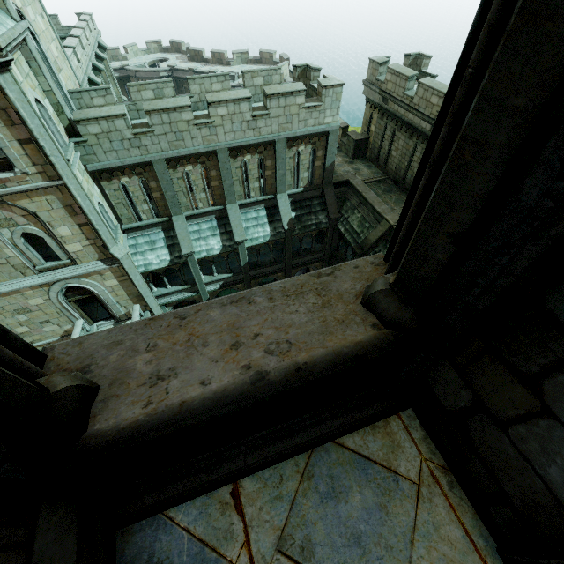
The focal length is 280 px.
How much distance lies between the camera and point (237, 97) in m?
13.1

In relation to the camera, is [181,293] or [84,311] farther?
[181,293]

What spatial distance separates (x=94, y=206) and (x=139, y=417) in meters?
14.1

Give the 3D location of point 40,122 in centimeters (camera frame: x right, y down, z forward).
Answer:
(-830, -546, 968)

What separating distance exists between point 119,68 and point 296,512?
5256cm

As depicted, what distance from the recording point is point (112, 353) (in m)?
1.46

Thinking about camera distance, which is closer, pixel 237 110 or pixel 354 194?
pixel 237 110

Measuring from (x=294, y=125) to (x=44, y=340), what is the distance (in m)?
18.9

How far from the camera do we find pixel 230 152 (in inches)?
590

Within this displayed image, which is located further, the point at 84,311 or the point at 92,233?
the point at 84,311

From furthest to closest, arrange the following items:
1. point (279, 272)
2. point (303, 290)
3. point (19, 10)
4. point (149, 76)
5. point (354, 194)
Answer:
point (149, 76) > point (279, 272) > point (354, 194) > point (19, 10) > point (303, 290)

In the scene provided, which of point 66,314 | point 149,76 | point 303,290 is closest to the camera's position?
point 303,290

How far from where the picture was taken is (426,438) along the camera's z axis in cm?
195

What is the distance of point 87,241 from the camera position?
523 inches

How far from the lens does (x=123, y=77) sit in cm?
3928

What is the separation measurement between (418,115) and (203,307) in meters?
18.9

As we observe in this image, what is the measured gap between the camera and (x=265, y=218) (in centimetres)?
1827

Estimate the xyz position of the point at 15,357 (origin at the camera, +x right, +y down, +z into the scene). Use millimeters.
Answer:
(-1052, 297, 1113)

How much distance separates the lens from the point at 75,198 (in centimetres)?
1162

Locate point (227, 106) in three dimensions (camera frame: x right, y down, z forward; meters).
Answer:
(-2.54, -8.24, 13.21)

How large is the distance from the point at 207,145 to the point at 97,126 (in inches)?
184

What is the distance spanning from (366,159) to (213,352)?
23533 millimetres

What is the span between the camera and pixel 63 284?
560 inches
